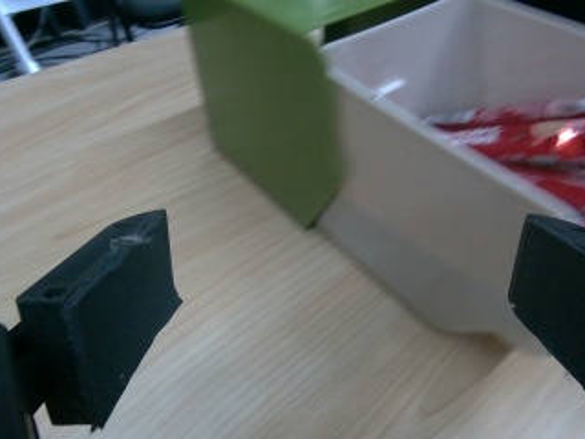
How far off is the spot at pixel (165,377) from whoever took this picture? 8.0in.
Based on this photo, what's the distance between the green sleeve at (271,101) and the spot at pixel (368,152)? 2.7in.
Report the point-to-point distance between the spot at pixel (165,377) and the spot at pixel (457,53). 10.1in.
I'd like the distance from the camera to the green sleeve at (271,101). 8.4in.
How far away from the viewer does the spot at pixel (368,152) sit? 6.9in.
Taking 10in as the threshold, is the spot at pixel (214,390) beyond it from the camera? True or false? False.
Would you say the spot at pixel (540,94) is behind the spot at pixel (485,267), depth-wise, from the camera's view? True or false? True.
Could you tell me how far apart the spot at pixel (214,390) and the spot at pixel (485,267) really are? 5.5in.
